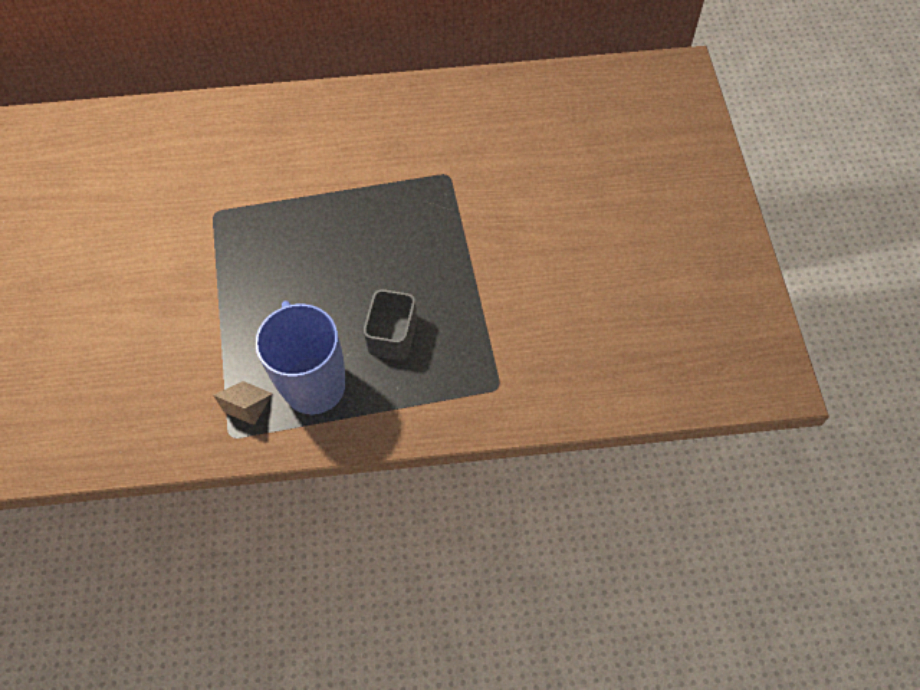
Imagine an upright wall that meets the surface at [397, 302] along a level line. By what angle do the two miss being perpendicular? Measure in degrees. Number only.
90
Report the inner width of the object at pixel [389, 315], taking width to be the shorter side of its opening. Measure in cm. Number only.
4.6
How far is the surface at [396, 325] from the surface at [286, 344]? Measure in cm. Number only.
13.8
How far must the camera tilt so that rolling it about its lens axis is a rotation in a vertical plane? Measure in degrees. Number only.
62
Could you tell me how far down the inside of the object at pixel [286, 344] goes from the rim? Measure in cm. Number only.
11.2
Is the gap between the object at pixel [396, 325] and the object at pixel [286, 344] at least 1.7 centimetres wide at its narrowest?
yep
